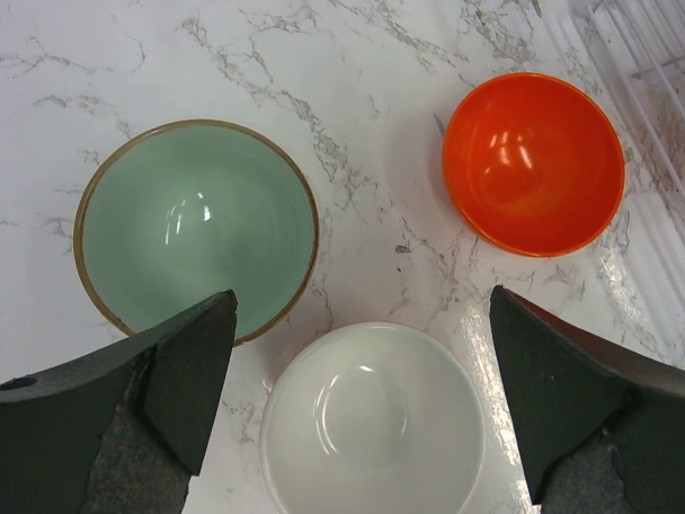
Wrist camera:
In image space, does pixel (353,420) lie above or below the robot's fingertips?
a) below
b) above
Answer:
a)
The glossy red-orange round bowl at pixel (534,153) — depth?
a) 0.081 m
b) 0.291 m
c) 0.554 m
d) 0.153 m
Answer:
b)
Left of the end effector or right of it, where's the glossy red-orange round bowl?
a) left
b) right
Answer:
b)
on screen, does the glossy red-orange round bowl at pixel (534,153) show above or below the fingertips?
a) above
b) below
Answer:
a)
